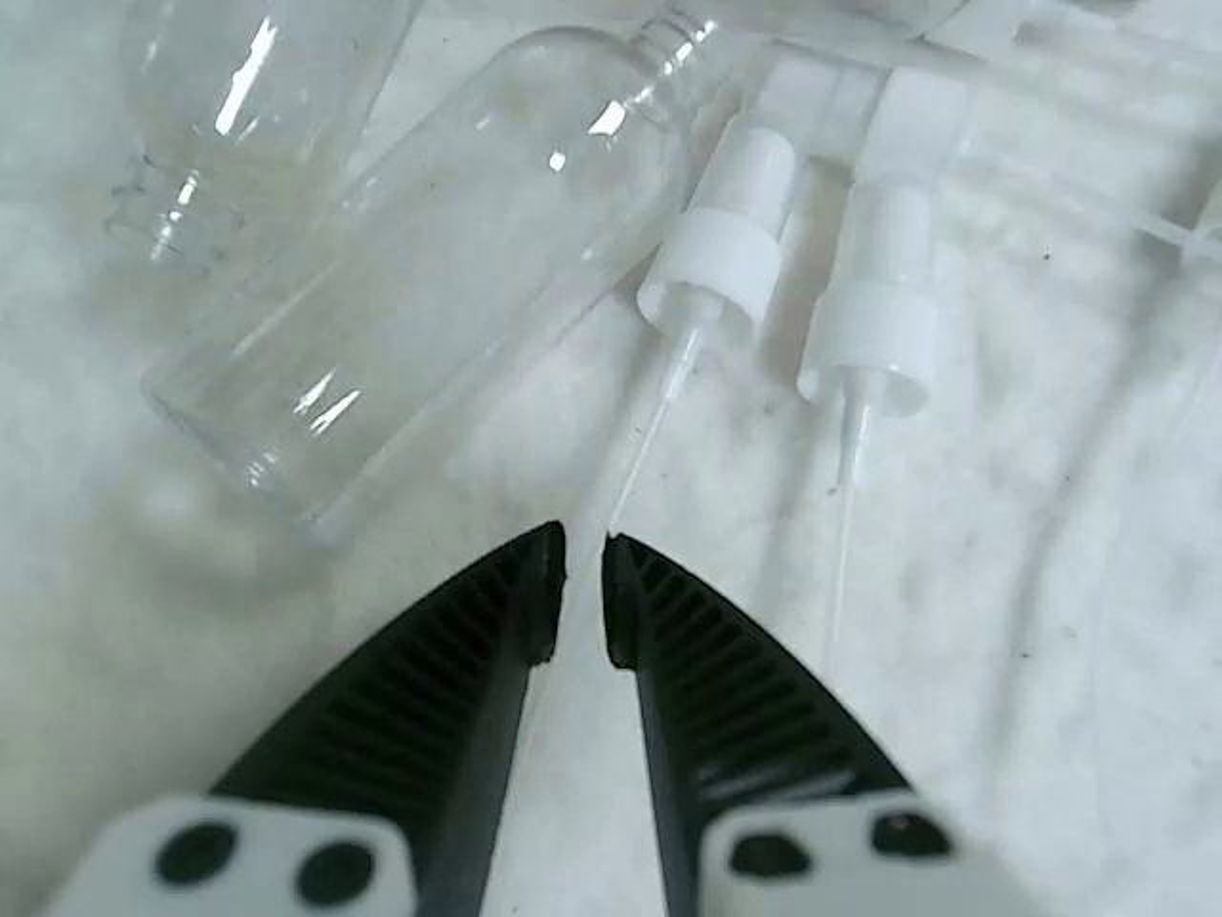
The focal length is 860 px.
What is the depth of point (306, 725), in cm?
9.2
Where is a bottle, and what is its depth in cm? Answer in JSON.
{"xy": [545, 176], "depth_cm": 17.9}
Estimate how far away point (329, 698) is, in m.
0.096
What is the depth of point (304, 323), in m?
0.169
